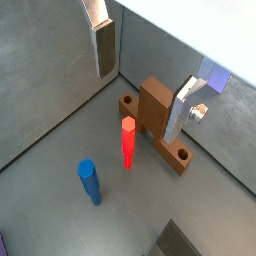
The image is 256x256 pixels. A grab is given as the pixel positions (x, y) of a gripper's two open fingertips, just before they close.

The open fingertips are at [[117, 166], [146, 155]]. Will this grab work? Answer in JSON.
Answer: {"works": false, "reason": "misses"}

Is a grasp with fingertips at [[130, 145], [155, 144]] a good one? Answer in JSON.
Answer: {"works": false, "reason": "finger_hits_object"}

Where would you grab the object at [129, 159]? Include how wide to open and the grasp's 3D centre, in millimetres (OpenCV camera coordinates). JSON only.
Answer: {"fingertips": [[116, 138], [140, 140]], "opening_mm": 41, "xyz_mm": [6, 13, 261]}

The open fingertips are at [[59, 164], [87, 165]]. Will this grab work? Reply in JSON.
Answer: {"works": false, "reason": "finger_hits_object"}

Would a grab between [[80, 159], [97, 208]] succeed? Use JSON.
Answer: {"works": true}

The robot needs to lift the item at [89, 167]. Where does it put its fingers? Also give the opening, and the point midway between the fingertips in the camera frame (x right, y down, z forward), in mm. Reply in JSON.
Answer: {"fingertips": [[75, 189], [104, 172]], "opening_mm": 44, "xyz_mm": [-51, 56, 228]}

